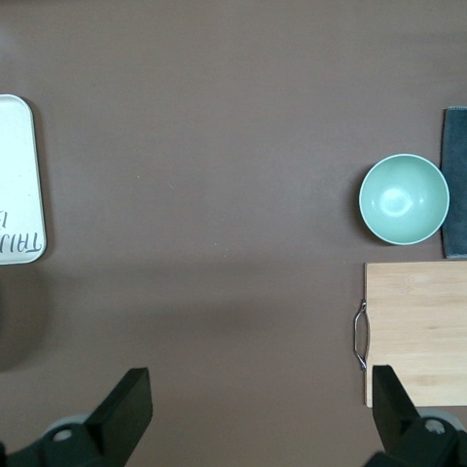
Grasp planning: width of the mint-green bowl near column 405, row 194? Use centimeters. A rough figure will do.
13 cm

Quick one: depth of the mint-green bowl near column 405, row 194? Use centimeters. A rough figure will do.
59 cm

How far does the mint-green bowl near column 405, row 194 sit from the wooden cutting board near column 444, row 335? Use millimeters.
236 mm

